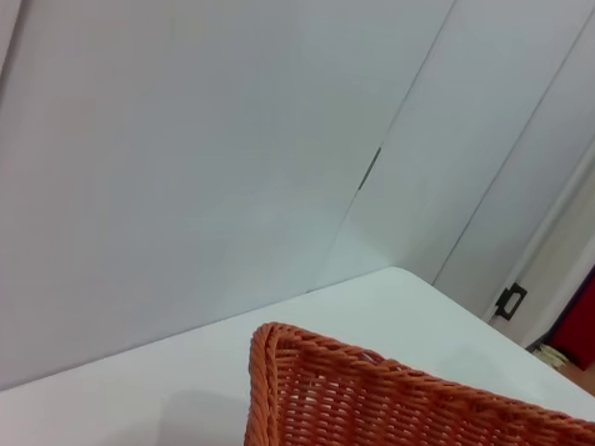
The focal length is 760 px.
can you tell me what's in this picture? a reddish-brown woven basket sits on a white surface in front of plain white panels, with a small black fitting and a bit of red off to the right.
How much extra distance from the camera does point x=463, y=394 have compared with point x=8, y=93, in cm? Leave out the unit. 17.7
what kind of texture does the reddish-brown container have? a woven, wicker-like texture
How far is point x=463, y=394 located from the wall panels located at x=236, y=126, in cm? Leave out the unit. 24.1
